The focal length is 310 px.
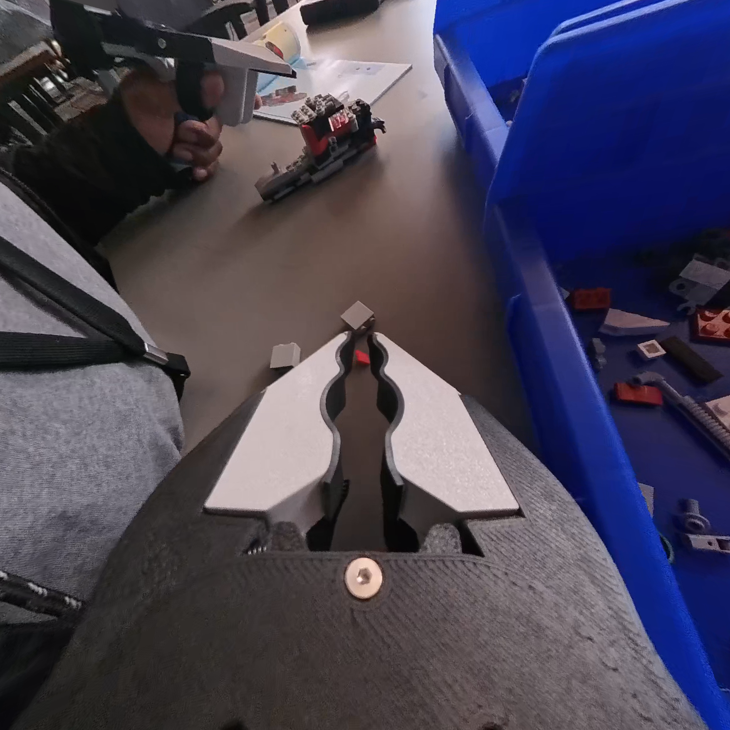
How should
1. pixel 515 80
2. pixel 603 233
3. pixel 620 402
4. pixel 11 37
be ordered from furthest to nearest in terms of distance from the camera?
pixel 11 37 > pixel 515 80 > pixel 603 233 > pixel 620 402

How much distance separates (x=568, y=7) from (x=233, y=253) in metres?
0.334

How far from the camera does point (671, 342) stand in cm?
14.5

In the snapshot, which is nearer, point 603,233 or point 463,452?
point 463,452

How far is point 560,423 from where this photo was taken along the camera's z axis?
0.339ft

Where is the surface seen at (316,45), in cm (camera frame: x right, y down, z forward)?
(-7.0, -46.0, 44.7)

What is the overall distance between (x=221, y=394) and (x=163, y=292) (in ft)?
0.448

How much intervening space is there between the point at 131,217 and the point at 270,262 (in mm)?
238

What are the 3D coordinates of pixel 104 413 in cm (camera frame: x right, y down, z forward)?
(-12.2, 2.3, 14.6)

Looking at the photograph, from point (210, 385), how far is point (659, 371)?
25.4 cm

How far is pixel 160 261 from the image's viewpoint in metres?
0.300

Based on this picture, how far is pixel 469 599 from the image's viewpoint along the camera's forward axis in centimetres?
4.8

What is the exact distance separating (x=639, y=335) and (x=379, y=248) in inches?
6.49

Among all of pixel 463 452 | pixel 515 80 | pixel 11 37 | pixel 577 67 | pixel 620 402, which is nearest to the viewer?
pixel 463 452

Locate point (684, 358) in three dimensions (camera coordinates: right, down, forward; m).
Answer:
(0.144, -0.003, 0.141)

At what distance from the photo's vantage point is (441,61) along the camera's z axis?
0.247 metres

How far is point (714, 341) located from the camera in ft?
0.475

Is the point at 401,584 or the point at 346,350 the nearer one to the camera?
the point at 401,584

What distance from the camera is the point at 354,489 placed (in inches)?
6.26

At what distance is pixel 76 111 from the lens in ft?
10.710

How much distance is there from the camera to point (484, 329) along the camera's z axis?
0.180 metres

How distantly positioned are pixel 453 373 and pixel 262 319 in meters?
0.143

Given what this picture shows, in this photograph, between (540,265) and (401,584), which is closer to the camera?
(401,584)
